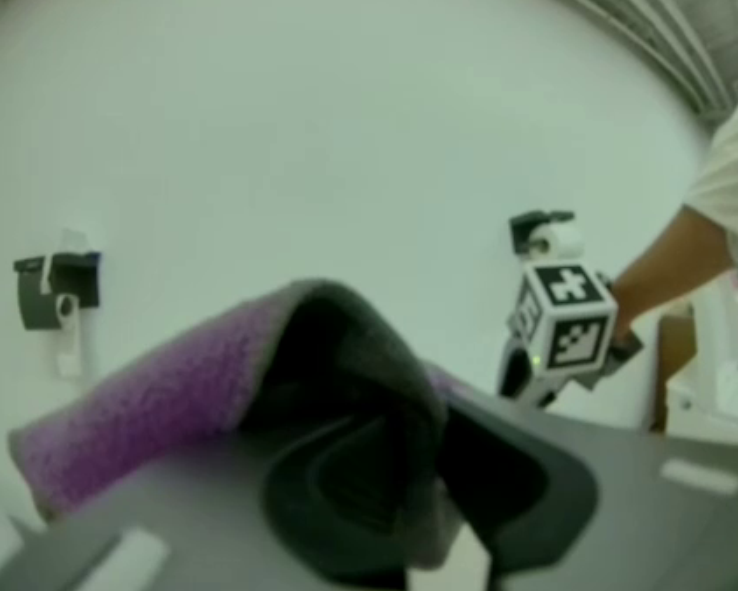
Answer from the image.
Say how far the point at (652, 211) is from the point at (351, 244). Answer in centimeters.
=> 137.6 centimetres
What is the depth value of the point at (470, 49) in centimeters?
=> 56.3 centimetres
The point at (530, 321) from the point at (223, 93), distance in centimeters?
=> 70.6 centimetres
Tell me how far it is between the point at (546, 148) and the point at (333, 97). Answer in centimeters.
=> 63.9 centimetres
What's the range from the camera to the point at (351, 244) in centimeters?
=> 52.3 centimetres
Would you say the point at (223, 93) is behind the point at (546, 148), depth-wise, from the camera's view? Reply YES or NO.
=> NO
